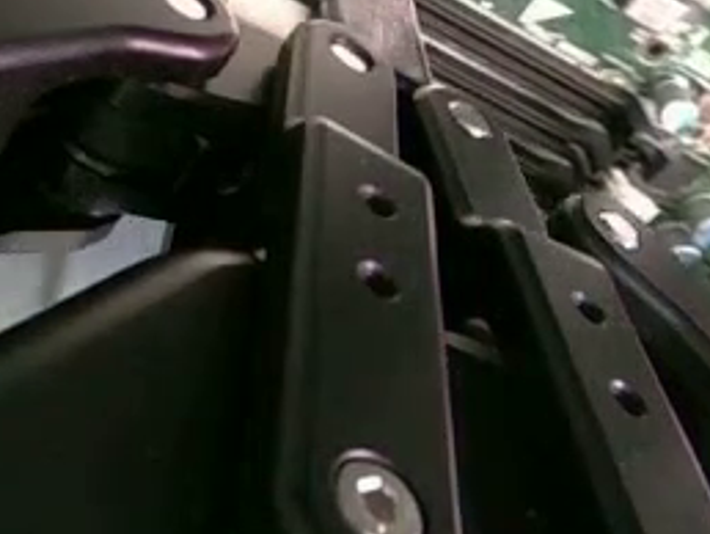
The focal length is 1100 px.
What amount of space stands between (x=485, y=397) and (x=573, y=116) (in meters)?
0.125

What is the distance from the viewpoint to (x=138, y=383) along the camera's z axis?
0.254 ft

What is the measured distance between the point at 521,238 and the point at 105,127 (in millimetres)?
43

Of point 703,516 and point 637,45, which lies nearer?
point 703,516

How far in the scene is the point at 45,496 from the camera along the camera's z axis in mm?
66

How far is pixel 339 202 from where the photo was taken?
9.6 cm

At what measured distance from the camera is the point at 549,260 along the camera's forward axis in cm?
10.9

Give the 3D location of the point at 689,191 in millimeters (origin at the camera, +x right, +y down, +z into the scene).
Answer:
(68, -16, 231)

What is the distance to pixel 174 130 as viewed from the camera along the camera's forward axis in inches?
4.45

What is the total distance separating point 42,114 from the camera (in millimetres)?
108

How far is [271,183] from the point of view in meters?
0.104

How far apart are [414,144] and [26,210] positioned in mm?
45

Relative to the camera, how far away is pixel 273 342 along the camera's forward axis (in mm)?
82

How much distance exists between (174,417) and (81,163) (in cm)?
4.3

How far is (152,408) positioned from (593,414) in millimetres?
36

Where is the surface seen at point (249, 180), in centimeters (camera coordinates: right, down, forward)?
(-1.1, -0.9, 11.6)

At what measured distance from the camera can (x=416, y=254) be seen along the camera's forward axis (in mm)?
97

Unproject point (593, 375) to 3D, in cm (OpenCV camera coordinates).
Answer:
(2.0, 0.9, 9.5)
